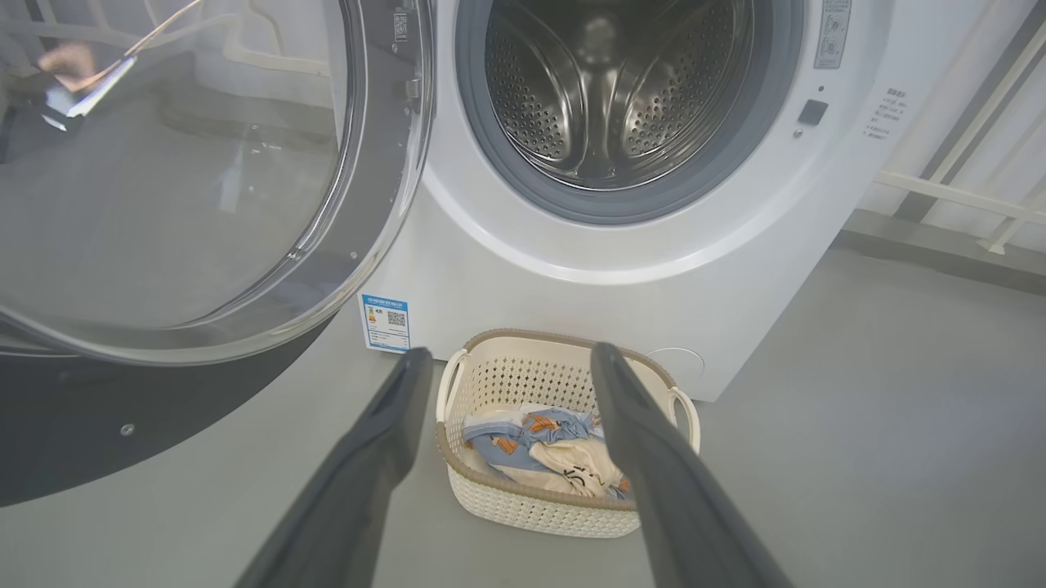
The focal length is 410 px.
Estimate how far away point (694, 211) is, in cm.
47.0
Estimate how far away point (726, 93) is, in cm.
41.0
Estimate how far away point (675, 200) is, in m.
0.462
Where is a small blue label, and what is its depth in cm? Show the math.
Pixel: (386, 315)
Opposite edges: (363, 324), (408, 322)
Size in pixels = √((408 - 363)² + (324 - 322)²) = 45 px
Physical size ≈ 6.9 cm
Distance from the camera = focal length × physical size / size in pixels = 410 × 6.9 / 45 = 62.9 cm
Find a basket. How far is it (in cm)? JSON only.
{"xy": [517, 366], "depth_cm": 57.3}
